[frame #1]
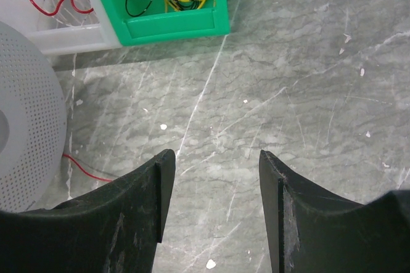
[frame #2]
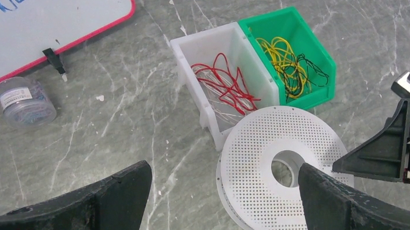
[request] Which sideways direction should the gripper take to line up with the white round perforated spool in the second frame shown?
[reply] right
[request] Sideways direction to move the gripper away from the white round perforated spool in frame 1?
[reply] right
